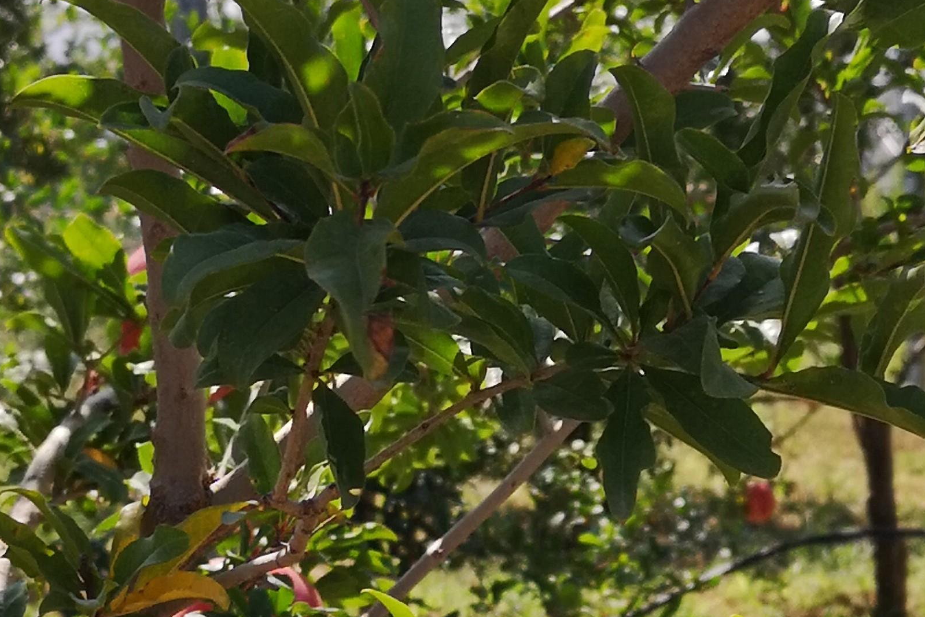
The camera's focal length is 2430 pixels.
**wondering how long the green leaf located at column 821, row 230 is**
0.068 m

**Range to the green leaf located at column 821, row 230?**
0.623 m

